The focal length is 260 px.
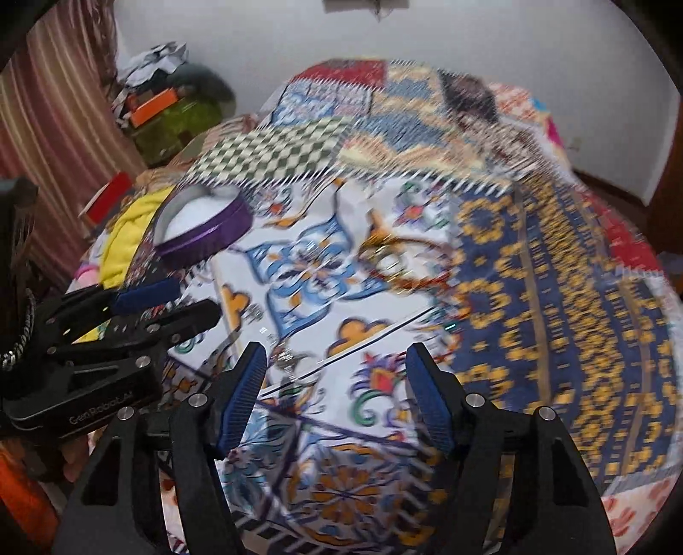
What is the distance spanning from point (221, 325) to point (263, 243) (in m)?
0.08

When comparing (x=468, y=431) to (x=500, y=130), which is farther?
(x=500, y=130)

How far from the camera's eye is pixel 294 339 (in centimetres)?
16.0

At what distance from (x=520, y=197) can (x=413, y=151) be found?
11.7 centimetres

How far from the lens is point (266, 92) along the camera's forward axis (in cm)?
126.3

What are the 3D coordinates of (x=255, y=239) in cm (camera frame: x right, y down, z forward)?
(-6.5, -3.6, 21.5)

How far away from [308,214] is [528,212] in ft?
0.64

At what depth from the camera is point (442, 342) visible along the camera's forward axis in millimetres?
147

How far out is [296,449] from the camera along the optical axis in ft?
0.39

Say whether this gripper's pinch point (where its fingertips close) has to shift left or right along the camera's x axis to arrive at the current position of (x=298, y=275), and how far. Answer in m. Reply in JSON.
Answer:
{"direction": "left", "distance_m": 0.026}

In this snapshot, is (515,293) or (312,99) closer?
(515,293)

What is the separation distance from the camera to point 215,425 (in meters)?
0.07

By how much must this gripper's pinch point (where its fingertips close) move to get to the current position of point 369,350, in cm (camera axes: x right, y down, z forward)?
(2.0, 0.3, 2.0)

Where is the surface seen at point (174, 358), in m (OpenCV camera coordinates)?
(-0.110, 0.053, 0.155)

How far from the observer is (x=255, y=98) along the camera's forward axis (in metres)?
1.30

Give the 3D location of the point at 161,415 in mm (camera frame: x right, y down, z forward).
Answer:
(-57, 44, 66)

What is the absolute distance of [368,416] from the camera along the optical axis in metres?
0.13

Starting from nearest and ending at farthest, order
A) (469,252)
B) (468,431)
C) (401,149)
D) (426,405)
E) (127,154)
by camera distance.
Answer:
(468,431)
(426,405)
(469,252)
(401,149)
(127,154)

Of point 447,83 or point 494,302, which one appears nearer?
point 494,302

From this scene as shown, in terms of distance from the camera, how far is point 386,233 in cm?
19.9

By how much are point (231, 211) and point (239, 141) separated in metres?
0.18

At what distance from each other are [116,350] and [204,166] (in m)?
0.30

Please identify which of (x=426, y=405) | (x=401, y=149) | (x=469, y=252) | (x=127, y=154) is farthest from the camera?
(x=127, y=154)

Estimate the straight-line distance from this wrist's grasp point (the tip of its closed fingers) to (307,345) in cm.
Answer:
3.2

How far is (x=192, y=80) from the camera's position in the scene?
1.01 m

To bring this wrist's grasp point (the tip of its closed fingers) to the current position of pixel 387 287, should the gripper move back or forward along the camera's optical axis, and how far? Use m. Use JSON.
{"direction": "forward", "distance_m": 0.049}

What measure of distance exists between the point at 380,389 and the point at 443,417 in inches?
2.62
